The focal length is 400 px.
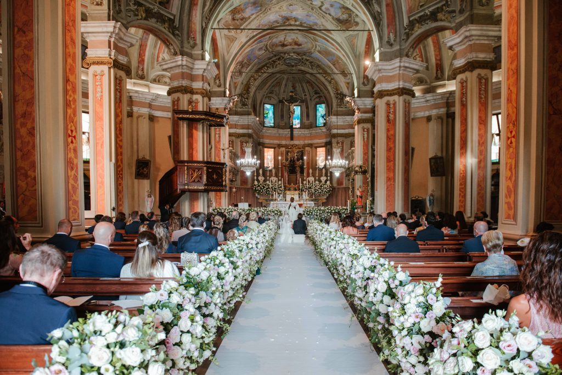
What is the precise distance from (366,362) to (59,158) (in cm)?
490

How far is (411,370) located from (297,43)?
25150 millimetres

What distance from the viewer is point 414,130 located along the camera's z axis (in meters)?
19.3

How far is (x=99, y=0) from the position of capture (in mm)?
10492

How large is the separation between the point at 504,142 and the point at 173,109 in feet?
36.1

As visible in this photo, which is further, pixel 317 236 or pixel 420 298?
pixel 317 236

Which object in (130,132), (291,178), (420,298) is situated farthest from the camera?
(291,178)

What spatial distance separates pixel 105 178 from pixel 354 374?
8084mm

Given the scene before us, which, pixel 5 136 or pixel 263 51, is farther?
pixel 263 51

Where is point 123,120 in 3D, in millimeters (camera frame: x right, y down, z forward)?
(-4352, -1847, 10930)

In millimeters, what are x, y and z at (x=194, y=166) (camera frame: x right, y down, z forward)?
(-2888, -692, 13156)

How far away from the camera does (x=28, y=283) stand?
6.73ft

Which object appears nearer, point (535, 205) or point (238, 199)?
point (535, 205)

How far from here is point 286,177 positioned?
103 feet

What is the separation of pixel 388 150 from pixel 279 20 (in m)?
11.8

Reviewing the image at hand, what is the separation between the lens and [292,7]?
2103 centimetres

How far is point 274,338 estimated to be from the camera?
14.0 feet

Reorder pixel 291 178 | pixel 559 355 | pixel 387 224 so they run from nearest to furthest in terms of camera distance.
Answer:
pixel 559 355 < pixel 387 224 < pixel 291 178

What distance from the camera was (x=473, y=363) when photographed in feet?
6.09

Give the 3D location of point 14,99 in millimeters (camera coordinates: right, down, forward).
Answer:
(-3732, -1238, 5551)

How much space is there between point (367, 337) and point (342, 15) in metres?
19.9

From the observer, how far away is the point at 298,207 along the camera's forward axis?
20.2 metres

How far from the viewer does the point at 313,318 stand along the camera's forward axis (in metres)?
4.96
